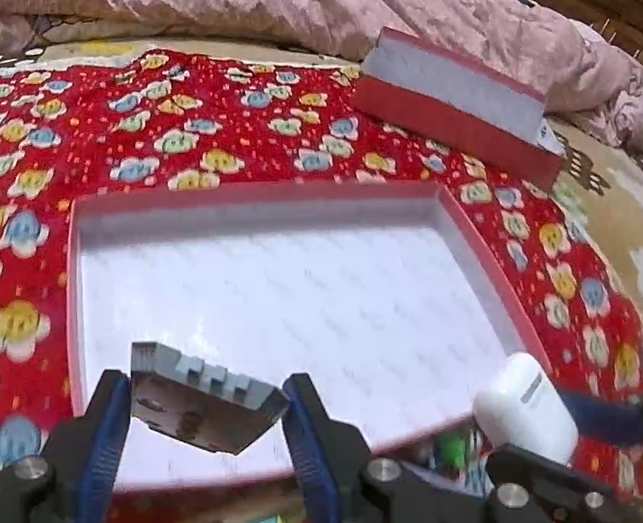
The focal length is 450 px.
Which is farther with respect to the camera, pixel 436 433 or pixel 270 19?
pixel 270 19

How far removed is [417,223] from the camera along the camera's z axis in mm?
361

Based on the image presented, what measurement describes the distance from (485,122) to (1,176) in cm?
49.8

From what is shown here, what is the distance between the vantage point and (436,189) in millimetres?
355

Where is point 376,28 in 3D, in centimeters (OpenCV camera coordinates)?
(12.3, -42.0, 74.0)

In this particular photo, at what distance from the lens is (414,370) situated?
26.9 centimetres

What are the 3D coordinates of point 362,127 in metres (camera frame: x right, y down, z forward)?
(0.050, -0.144, 0.473)

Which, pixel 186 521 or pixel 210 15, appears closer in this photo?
pixel 186 521

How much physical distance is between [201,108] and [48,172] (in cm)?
19.7

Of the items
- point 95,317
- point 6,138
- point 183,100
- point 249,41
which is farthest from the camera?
point 249,41

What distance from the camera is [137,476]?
178 millimetres

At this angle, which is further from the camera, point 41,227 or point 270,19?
point 270,19

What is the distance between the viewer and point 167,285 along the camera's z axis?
252 millimetres

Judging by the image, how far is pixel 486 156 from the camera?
50.4 cm

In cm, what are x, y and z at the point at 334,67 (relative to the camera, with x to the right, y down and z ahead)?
(3.3, -29.4, 64.2)

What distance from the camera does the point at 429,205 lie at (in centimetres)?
36.1

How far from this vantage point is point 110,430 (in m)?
0.082

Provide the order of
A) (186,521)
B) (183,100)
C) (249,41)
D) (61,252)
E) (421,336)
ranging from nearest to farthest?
(186,521)
(61,252)
(421,336)
(183,100)
(249,41)

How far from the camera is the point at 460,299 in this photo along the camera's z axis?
322 mm

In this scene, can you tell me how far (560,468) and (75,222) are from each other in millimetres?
272

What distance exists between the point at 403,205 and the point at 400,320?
99 millimetres

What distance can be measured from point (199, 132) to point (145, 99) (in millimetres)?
92

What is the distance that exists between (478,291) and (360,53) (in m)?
0.581
